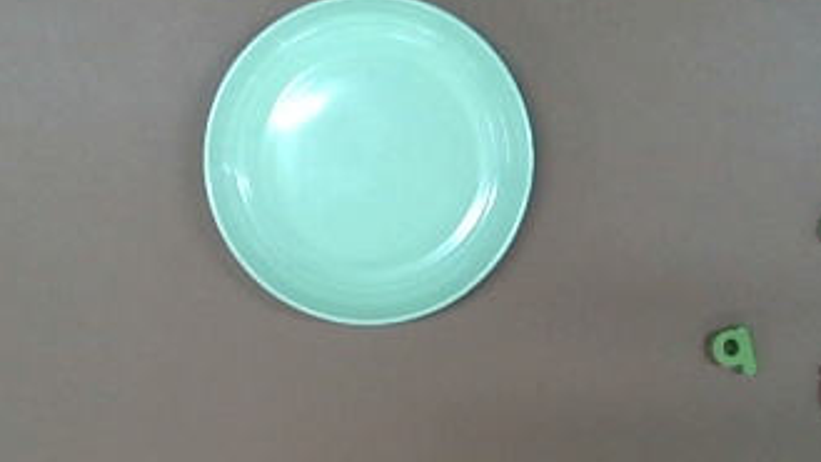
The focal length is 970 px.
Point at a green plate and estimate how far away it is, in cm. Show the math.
Location: (370, 161)
Opposite edges: (203, 159), (535, 159)
Size in the image = 535 - 203 = 332 px
Physical size: about 20.1 cm
Distance from the camera = focal length * physical size / size in the image = 970 * 20.1 / 332 = 58.7 cm
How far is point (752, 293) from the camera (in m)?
0.619
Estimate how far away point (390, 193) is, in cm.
61.0
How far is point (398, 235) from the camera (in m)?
0.614
